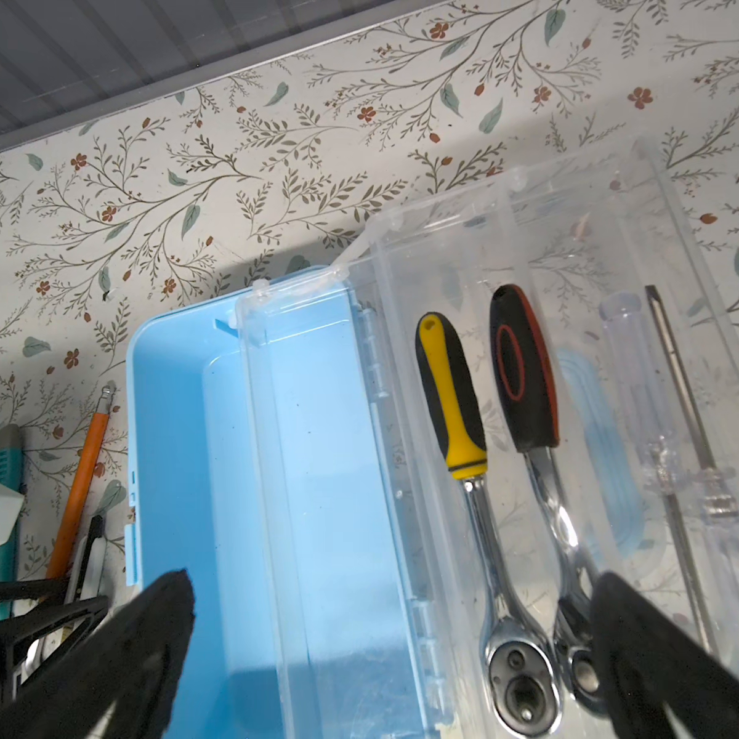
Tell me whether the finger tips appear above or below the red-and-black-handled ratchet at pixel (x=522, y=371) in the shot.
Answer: below
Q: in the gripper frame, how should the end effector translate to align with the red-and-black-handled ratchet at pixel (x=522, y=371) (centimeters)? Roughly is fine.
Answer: right 5 centimetres; up 1 centimetre
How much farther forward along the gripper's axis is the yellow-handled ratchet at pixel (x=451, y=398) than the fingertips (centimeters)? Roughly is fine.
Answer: ~8 centimetres
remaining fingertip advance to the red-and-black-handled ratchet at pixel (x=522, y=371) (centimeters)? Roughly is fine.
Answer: ~8 centimetres
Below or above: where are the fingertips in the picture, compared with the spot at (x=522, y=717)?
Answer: above
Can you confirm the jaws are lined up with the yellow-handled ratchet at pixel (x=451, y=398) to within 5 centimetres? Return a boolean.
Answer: true
